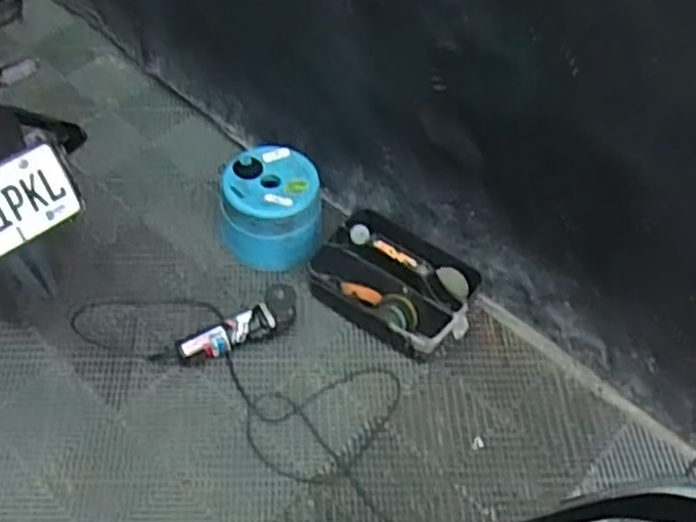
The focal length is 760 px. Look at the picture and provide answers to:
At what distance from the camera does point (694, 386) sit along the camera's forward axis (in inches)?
62.48

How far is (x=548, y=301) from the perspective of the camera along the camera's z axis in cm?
172.6

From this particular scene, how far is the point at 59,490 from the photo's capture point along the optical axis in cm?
146.7

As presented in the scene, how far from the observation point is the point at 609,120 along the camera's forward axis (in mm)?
1299

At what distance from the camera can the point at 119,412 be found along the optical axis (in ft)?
5.171

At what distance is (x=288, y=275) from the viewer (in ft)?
5.987

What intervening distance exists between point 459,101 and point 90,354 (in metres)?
0.961

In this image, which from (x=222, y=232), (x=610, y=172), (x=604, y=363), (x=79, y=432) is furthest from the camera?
(x=222, y=232)

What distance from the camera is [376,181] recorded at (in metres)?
1.873

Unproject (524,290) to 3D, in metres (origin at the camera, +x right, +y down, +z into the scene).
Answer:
(0.399, 0.067, 1.757)

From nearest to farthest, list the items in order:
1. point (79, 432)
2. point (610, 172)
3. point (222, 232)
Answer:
point (610, 172)
point (79, 432)
point (222, 232)

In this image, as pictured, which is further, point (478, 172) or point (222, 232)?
point (222, 232)

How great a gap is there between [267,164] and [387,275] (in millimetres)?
403

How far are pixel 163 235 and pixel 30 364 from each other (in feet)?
1.529

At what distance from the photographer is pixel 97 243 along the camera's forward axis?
1.839 meters

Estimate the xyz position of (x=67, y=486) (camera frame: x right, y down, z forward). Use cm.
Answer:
(-56.4, 45.4, 147.6)

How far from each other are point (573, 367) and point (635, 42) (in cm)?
80.3

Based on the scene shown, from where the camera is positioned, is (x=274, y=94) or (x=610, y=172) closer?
(x=610, y=172)

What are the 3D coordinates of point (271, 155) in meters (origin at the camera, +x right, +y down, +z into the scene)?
(-0.186, -0.257, 1.835)

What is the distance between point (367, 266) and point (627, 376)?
60.8 centimetres

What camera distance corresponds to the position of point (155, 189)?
2.005 meters

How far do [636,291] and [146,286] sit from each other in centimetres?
107.0
